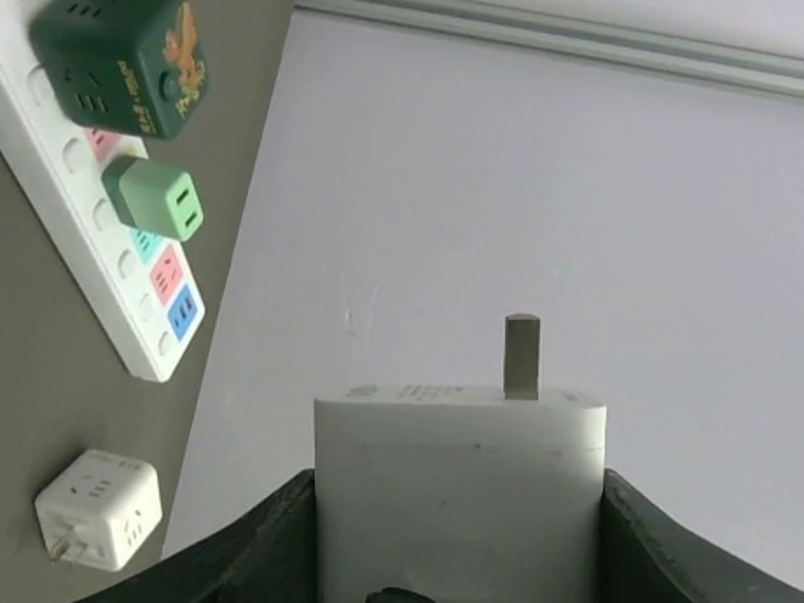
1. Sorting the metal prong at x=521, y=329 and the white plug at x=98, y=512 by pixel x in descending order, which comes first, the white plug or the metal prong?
the metal prong
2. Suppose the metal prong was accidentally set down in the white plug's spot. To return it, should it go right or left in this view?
right
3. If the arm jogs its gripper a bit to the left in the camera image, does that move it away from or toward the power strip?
toward
